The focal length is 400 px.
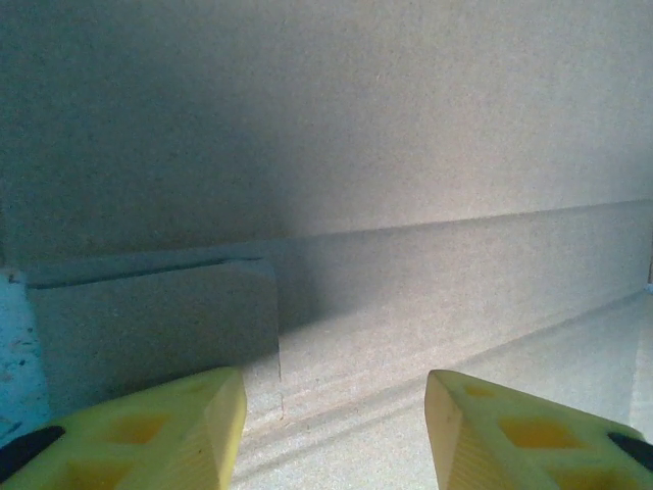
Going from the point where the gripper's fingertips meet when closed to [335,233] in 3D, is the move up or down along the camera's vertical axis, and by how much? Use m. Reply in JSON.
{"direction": "up", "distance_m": 0.037}

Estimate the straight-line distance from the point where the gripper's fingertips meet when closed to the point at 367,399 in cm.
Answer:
3.5

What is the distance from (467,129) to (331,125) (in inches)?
2.10

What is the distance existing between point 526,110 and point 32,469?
0.547ft

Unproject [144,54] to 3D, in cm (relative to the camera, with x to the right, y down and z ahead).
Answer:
(-3.6, -3.8, 7.8)

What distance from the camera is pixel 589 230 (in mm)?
182

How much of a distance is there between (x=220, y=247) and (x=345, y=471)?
81 mm

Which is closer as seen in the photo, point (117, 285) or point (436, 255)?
point (117, 285)

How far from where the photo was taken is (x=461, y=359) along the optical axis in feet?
0.475

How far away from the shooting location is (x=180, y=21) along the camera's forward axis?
0.265 feet

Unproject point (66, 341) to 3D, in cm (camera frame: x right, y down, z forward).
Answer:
(-5.1, 1.9, 7.8)

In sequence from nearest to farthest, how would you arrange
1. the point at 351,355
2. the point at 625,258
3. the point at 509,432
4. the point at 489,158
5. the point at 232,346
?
the point at 509,432 → the point at 232,346 → the point at 351,355 → the point at 489,158 → the point at 625,258

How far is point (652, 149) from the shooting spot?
0.206m

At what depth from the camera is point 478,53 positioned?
5.03 inches

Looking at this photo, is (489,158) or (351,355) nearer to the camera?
(351,355)

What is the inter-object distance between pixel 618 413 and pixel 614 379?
2.8cm

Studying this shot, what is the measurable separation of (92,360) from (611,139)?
0.717ft

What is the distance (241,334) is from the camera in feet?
0.319

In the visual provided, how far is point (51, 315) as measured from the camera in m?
0.076

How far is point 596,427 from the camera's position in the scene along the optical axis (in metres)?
0.064

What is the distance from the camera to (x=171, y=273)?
8.7cm

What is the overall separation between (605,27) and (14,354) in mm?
228

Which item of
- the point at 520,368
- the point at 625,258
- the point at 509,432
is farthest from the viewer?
the point at 625,258

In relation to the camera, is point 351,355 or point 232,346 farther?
point 351,355

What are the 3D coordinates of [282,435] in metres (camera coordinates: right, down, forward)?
(-0.012, 0.052, 0.108)

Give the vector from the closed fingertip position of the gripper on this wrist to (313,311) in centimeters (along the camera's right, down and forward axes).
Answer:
(-0.5, -1.6, 1.5)

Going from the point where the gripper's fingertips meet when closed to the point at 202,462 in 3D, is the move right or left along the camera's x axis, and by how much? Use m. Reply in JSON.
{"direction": "left", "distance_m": 0.023}
